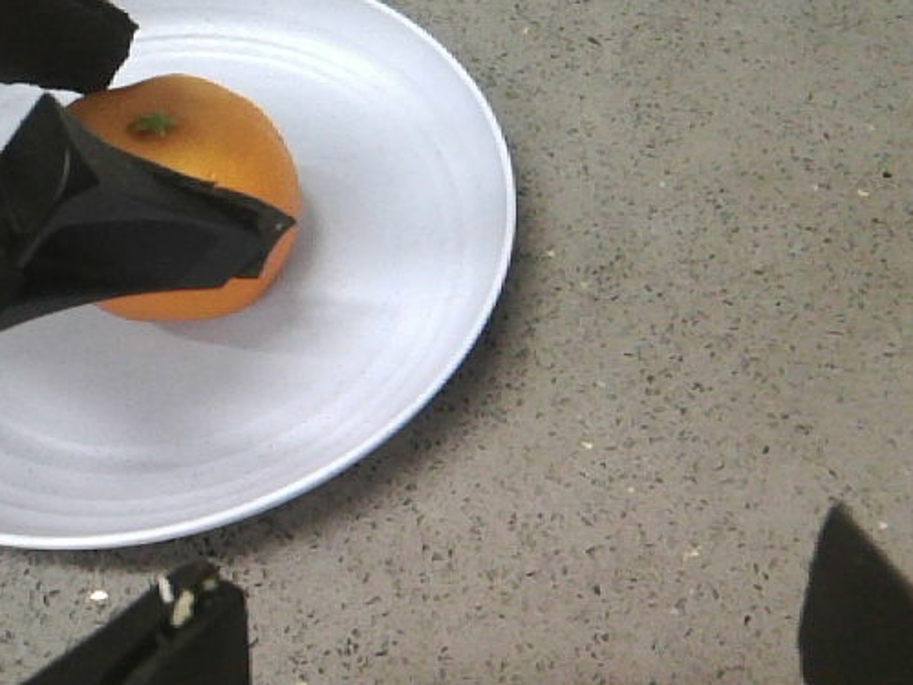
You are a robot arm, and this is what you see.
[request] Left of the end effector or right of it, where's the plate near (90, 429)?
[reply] left
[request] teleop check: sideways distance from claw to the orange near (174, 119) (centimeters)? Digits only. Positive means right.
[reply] -9.2
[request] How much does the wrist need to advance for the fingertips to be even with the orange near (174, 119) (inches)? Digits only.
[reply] 6.0
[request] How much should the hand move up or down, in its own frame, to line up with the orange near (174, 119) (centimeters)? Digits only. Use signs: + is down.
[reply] -4.9
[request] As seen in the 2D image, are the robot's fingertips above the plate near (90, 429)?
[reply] no
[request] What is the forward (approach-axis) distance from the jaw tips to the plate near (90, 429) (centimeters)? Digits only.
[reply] 14.2
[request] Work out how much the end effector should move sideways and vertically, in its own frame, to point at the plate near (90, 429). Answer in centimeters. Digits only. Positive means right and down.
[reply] [-12.3, 3.7]
